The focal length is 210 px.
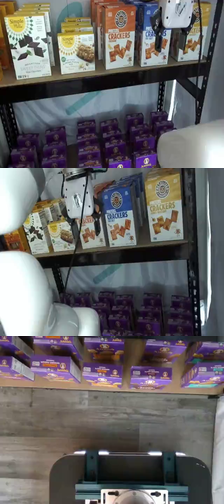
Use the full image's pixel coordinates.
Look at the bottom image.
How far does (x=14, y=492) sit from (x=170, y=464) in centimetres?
77.1

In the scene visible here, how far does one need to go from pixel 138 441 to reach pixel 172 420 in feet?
0.606

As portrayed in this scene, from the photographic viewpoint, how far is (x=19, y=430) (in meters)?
1.009

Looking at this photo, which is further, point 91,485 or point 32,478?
point 32,478

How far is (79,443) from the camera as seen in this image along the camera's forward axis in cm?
100.1

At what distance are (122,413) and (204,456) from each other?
16.97 inches

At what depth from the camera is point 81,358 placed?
912mm

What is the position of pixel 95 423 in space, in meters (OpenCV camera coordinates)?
(-0.093, 0.001, 0.998)

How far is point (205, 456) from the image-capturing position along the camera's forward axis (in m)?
0.985

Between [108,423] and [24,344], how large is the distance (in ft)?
1.559

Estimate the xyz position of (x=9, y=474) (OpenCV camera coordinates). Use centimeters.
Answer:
(-50.2, 23.8, 100.9)

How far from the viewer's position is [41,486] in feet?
3.295

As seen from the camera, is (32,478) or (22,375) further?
(32,478)

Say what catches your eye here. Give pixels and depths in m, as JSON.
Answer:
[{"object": "grey wood-grain floor", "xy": [105, 420], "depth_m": 0.997}]

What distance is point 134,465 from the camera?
0.666 metres

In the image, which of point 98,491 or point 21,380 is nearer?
point 98,491

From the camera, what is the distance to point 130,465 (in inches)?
26.22

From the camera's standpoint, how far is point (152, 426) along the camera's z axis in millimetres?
992
